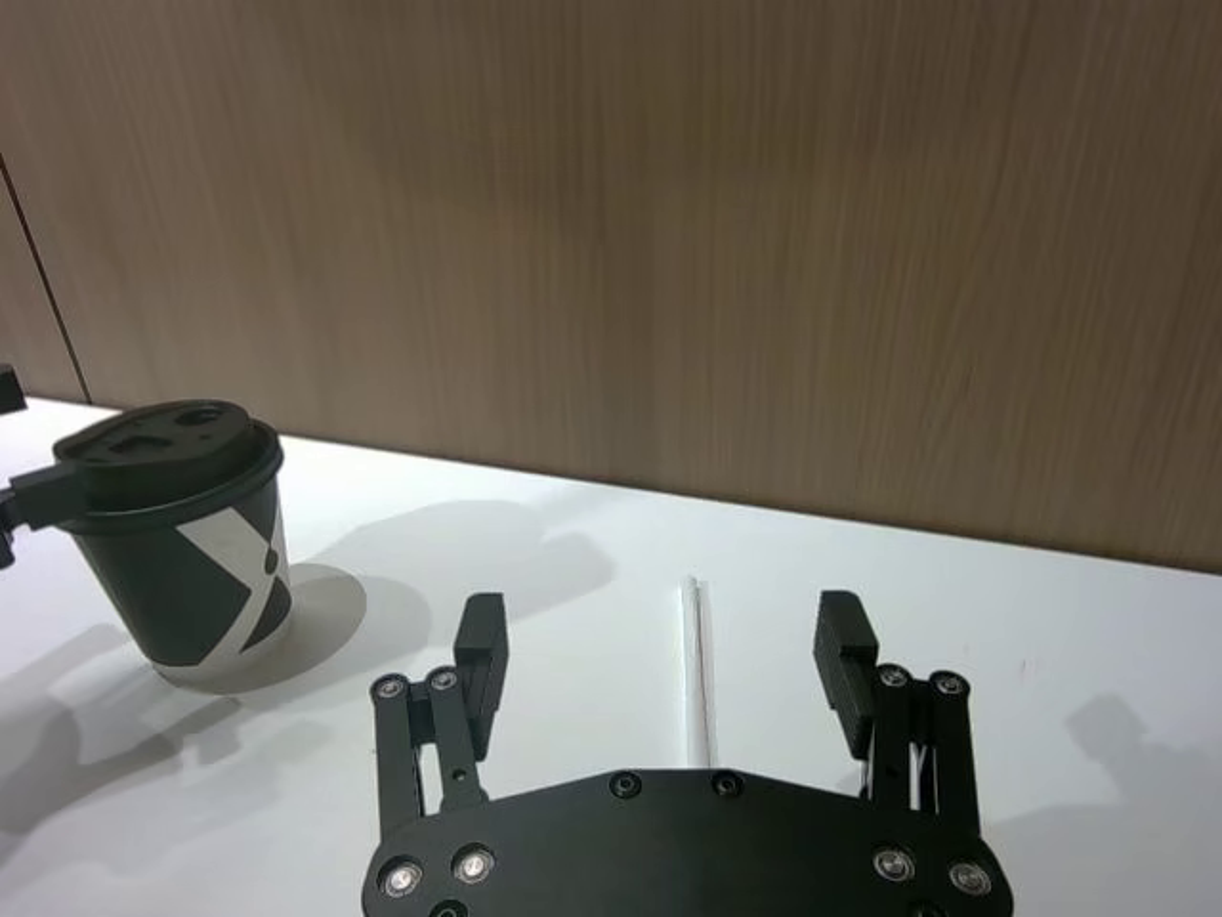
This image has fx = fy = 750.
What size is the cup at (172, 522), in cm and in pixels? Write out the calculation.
Real size ~ 12.2 cm
Edge pixels: (164, 404), (185, 682)
Apparent size = sqrt((185 - 164)**2 + (682 - 404)**2) = 279 px
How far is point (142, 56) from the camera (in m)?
0.448
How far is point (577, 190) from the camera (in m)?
0.400
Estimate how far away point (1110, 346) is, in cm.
34.9
